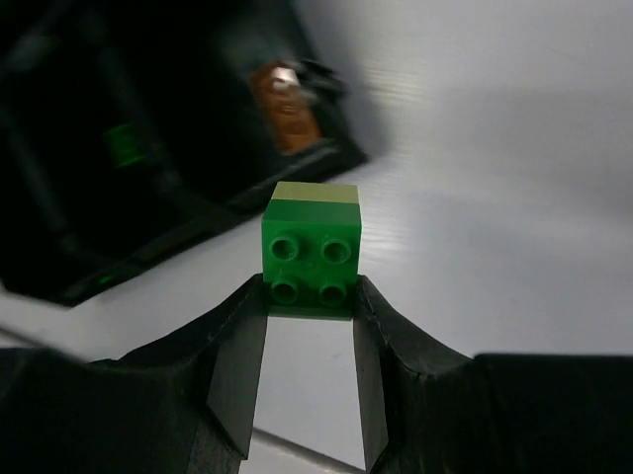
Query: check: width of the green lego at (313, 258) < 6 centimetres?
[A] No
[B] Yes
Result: [B] Yes
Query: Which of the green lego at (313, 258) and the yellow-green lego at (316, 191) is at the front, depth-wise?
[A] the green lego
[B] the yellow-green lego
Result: [A] the green lego
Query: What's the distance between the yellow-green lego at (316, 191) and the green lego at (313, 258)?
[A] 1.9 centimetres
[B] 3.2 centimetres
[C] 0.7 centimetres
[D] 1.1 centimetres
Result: [B] 3.2 centimetres
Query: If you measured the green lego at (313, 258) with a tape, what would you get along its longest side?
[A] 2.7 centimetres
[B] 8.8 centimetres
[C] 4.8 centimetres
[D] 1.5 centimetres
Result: [C] 4.8 centimetres
